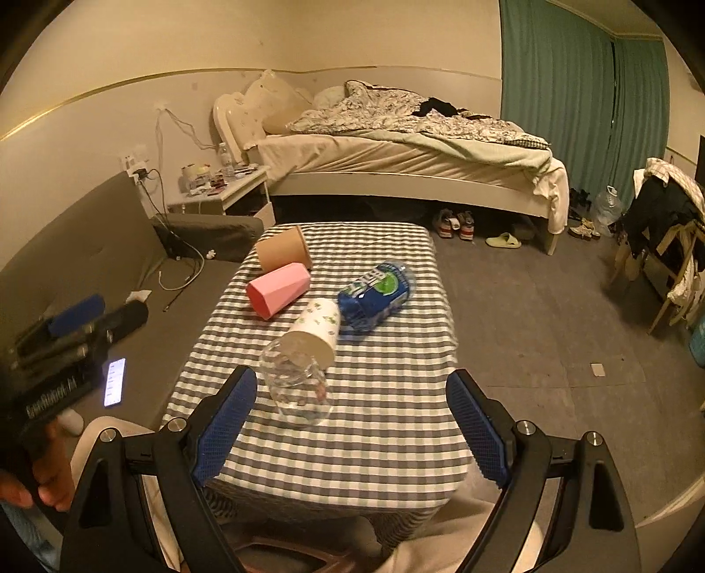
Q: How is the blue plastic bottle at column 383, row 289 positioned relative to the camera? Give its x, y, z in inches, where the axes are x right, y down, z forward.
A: (1.7, -0.4, 14.8)
